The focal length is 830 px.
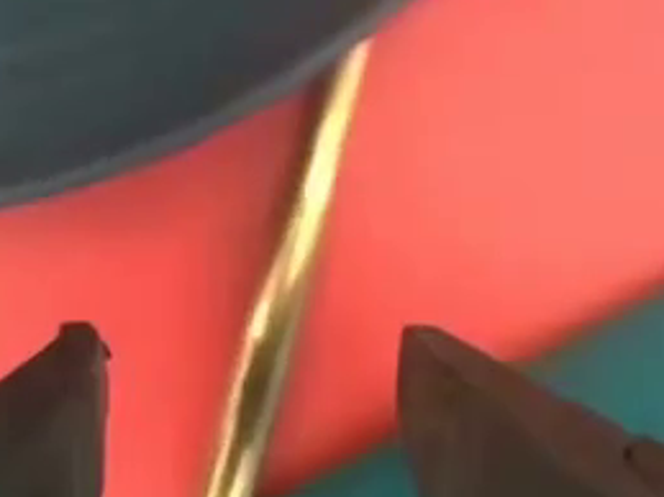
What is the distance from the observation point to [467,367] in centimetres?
9.8

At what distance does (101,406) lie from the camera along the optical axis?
0.327 feet

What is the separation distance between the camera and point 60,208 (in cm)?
12.9

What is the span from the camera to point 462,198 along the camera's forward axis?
0.14 metres

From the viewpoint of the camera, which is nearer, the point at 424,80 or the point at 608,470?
the point at 608,470

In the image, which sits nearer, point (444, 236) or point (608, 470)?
point (608, 470)

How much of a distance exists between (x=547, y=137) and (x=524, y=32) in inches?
0.66

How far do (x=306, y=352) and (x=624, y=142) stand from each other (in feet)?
0.19

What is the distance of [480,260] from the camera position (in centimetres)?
13.7

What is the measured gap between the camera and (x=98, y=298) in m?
0.13

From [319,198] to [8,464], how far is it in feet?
0.24

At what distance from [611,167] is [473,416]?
0.06m

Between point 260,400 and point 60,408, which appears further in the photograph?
point 260,400

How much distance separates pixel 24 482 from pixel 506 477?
46 millimetres

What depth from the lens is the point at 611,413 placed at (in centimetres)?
13.7

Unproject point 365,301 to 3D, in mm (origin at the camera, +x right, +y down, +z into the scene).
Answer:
(5, 8, 135)

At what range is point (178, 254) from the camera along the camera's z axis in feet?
0.43

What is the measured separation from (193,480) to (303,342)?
0.095 feet

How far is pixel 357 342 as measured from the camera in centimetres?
13.5

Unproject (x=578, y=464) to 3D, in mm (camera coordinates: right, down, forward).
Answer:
(21, 19, 77)

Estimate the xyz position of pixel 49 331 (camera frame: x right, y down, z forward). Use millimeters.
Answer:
(-46, 14, 130)
